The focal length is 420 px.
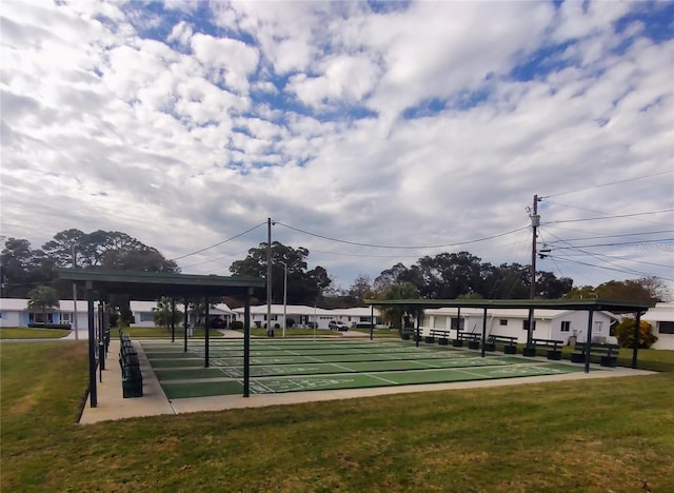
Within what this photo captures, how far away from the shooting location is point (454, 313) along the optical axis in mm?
36594

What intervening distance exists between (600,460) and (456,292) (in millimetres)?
68603

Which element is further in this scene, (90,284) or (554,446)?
(90,284)

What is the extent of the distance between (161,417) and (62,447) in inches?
70.3

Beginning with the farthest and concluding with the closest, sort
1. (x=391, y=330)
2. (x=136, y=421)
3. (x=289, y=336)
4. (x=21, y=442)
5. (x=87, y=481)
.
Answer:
(x=391, y=330), (x=289, y=336), (x=136, y=421), (x=21, y=442), (x=87, y=481)

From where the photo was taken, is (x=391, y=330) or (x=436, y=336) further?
(x=391, y=330)

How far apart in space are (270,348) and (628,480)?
19.1m

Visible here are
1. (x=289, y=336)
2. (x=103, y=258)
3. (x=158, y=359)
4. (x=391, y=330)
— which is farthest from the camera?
(x=103, y=258)

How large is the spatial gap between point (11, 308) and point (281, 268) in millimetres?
34380

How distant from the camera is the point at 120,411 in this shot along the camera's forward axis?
330 inches

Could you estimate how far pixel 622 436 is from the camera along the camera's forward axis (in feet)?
23.7

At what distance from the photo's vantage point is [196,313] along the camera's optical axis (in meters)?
40.3

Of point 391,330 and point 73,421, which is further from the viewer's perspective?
point 391,330

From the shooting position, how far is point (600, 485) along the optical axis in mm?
5293

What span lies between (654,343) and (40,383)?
3445cm

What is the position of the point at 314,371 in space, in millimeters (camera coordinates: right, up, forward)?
(-766, -4224, 14359)

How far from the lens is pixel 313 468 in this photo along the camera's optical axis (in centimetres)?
556

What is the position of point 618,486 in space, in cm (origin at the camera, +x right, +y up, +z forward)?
(351, -298, 528)

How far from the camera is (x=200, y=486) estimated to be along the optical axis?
16.3ft

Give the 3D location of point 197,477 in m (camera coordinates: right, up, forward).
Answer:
(-1.71, -2.83, 5.20)

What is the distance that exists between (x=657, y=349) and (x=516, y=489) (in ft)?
100

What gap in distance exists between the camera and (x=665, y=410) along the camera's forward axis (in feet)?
30.2

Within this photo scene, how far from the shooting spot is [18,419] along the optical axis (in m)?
7.45
